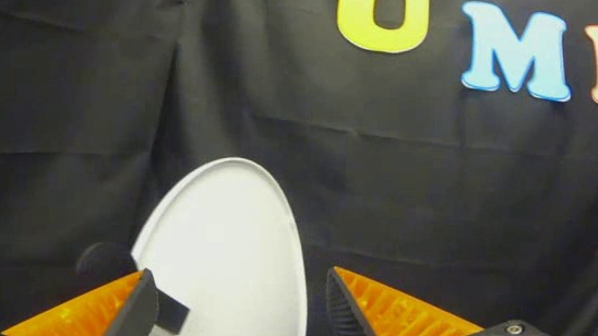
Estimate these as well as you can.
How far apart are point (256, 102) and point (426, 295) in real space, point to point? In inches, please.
approximately 32.8 in

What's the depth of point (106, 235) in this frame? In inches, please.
approximately 34.0 in

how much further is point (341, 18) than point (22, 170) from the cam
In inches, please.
approximately 14.3 in

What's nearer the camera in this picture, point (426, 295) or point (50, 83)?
point (50, 83)

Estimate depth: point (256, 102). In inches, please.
approximately 40.0 in

